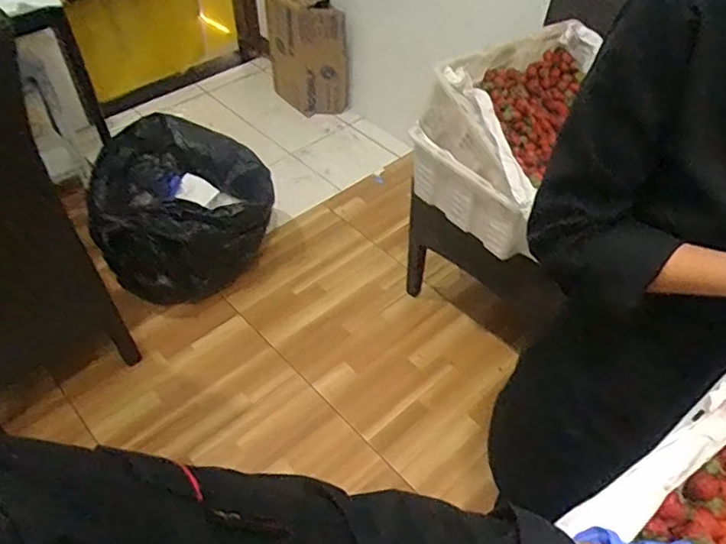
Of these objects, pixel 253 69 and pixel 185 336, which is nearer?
pixel 185 336

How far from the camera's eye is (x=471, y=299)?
1716 millimetres

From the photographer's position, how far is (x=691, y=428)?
1.680ft

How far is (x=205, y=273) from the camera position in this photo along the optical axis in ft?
5.406

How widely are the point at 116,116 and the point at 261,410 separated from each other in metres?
1.239

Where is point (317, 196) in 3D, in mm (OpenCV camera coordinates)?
(-153, -253, 2028)

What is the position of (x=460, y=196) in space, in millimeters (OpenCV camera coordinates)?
(209, -162, 1294)

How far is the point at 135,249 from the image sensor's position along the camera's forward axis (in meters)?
1.584

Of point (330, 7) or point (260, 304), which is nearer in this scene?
point (260, 304)

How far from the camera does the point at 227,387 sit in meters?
1.543

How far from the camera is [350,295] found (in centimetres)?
177.1

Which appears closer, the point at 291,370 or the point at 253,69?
the point at 291,370

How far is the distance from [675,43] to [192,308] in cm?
142.6

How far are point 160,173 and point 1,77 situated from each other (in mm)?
688

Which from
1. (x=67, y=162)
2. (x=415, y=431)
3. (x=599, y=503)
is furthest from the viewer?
(x=67, y=162)

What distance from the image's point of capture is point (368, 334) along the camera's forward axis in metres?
1.685

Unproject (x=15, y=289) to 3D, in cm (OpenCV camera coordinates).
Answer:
(-79.5, 3.9, 137.8)

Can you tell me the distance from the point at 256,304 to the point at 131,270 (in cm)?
34.4

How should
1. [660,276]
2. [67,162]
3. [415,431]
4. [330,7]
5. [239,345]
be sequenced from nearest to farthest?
[660,276]
[415,431]
[239,345]
[67,162]
[330,7]

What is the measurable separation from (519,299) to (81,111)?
1514 mm

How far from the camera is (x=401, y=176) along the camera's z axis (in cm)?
207.4

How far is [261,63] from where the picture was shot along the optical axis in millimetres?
2371

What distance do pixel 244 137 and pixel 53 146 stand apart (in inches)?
23.20
